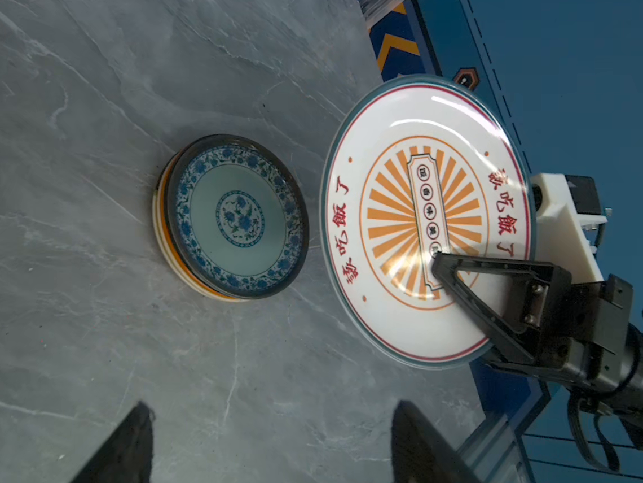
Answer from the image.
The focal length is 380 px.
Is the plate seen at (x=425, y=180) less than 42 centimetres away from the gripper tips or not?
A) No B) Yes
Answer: B)
